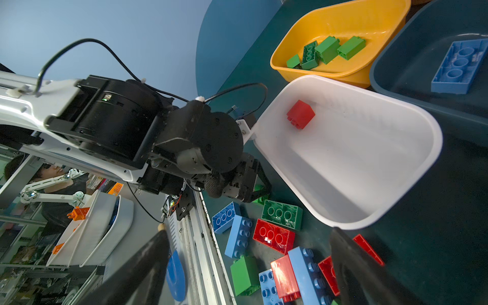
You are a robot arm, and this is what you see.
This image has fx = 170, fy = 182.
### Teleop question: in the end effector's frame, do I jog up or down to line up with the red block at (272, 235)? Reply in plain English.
In the gripper's frame, pointing straight at the red block at (272, 235) requires the gripper to move down.

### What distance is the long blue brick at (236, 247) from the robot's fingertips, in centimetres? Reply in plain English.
From the end effector fingertips to the long blue brick at (236, 247) it is 23.7 cm.

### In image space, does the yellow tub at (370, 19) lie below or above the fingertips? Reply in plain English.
The yellow tub at (370, 19) appears above the fingertips in the photo.

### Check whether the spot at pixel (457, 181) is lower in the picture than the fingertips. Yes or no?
No.

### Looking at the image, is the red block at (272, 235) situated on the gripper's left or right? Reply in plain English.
To reach the red block at (272, 235), the hand has to go right.

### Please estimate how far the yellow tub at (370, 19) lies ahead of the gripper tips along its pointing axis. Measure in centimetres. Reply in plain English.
Moving straight along its axis, the tool tip reaches the level of the yellow tub at (370, 19) after 33.0 cm.

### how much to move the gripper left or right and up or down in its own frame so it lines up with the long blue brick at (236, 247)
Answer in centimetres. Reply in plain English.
In the tool frame, pointing the fingers straight at the long blue brick at (236, 247) calls for a shift of 1.3 cm to the left and 20.1 cm down.

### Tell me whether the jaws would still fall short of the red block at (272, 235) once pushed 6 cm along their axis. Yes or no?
yes

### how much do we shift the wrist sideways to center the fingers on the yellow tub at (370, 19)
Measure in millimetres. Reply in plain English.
The lateral offset of the yellow tub at (370, 19) from the gripper fingertips is 246 mm to the right.

